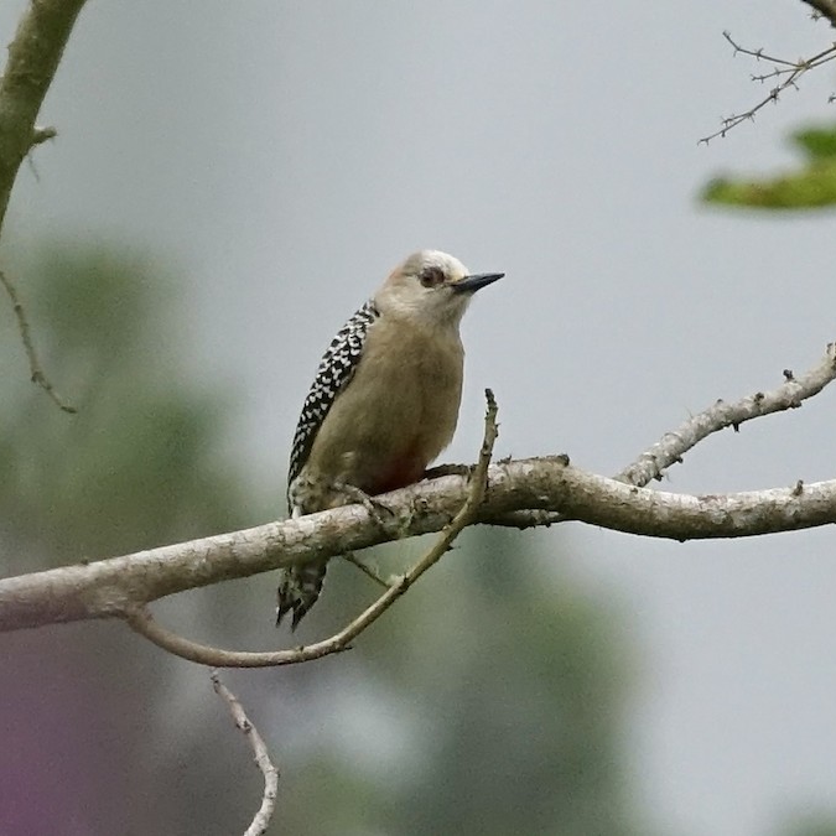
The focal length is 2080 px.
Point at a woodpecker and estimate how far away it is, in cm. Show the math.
Position in the image: (379, 401)
Opposite edges: (275, 626), (451, 256)
Apparent span = sqrt((451 - 275)^2 + (626 - 256)^2) = 410 px
True span: about 15.8 cm
Distance from the camera = focal length * true span / apparent span = 2080 * 15.8 / 410 = 80.2 cm
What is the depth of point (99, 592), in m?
0.64
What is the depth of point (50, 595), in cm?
64.1
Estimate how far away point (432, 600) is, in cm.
76.2
